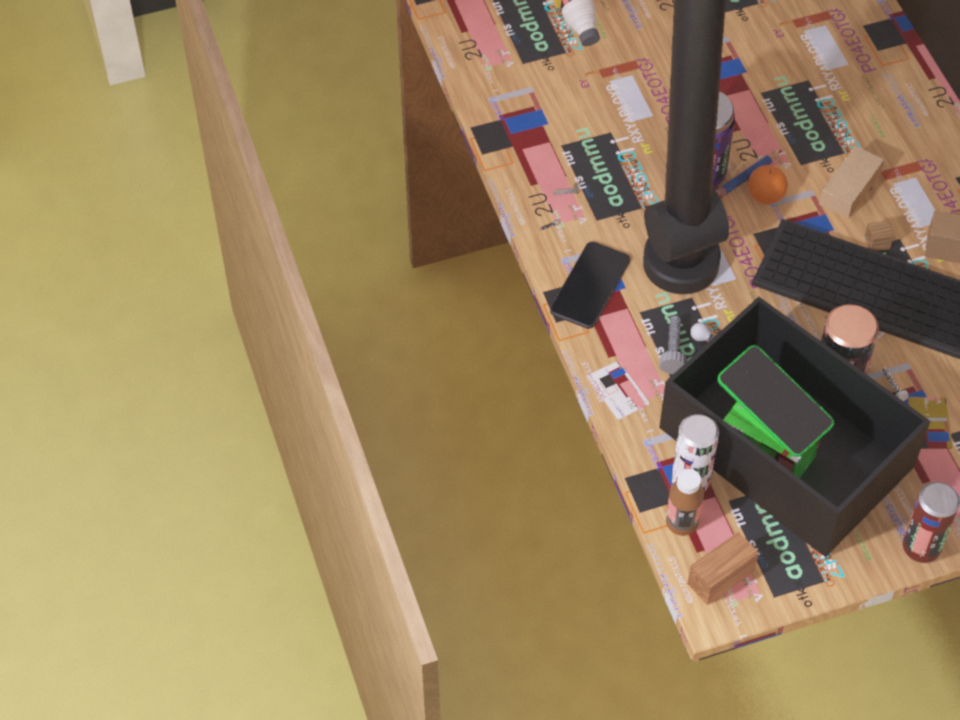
**the depth at the phone located at x=590, y=285, in m?**
2.95

**the depth at the spot at x=629, y=367, in m?**
2.88

**the depth at the bottle located at x=581, y=19, in m?**
2.98

**the depth at the spot at x=227, y=698, in m?**
3.41

**the depth at the block located at x=722, y=568, in m?**
2.63

**the depth at the bolt located at x=673, y=353, in m?**
2.85

**Of the spot at x=871, y=83 and the spot at x=797, y=500, which sits deeper in the scene?**
spot at x=871, y=83

**Tell me the distance from the viewpoint to the spot at x=212, y=474. I need it in m.**
3.66

